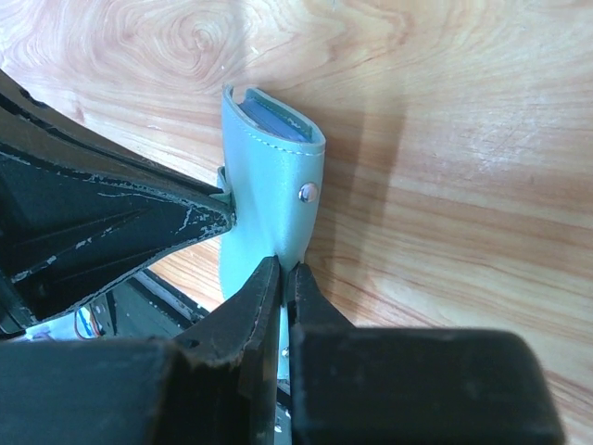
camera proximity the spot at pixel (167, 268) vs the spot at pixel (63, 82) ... the spot at pixel (167, 268)
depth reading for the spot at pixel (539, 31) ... 0.10 m
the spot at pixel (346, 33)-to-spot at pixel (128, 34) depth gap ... 0.11 m
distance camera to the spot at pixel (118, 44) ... 0.25 m
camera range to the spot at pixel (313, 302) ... 0.10 m
